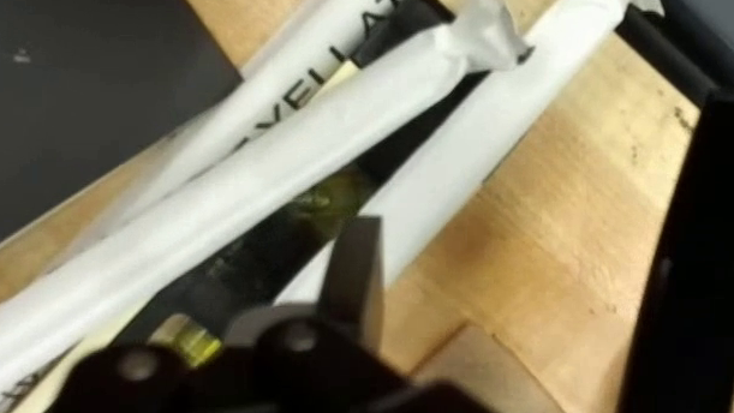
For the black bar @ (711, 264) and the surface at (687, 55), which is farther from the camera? surface at (687, 55)
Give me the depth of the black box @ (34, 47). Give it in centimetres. 20
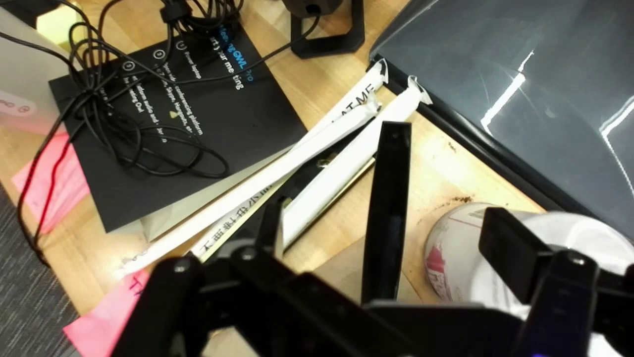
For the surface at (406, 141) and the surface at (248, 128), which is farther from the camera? surface at (248, 128)
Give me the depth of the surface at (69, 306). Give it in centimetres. 137
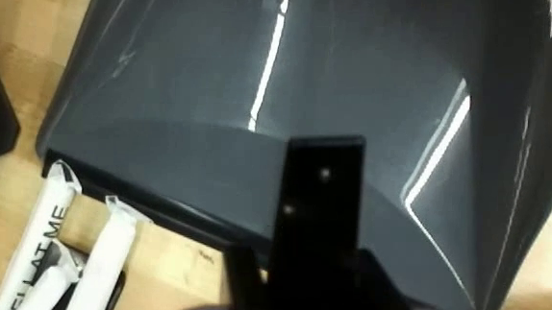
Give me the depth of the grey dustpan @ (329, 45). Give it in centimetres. 35
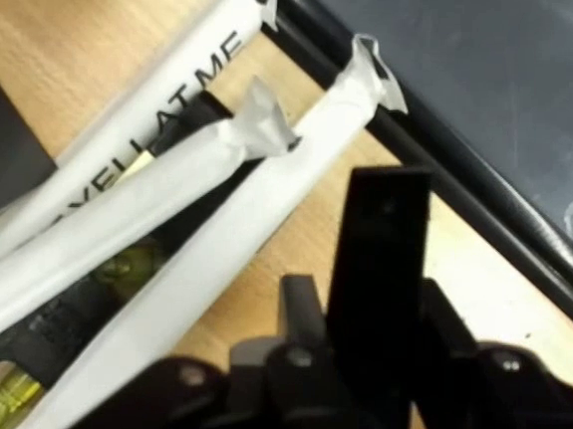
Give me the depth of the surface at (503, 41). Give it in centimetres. 23
